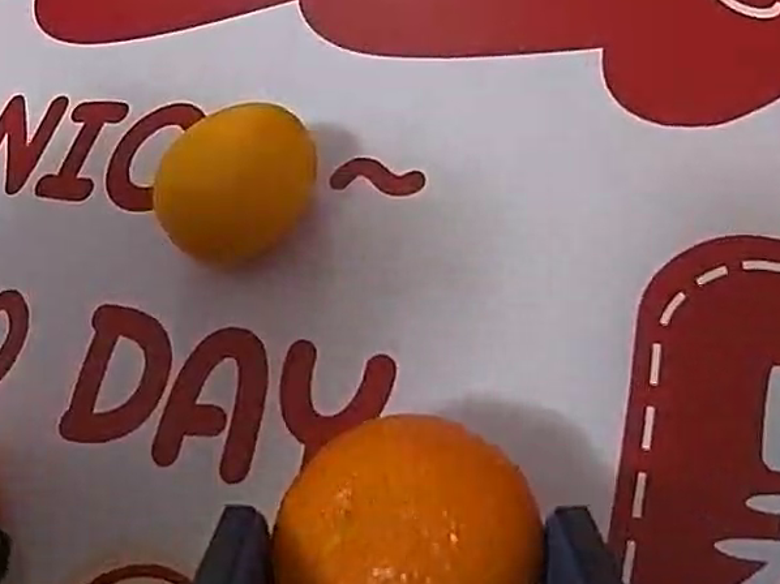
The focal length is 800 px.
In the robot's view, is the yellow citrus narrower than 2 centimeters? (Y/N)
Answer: N
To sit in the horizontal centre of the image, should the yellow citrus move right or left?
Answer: right
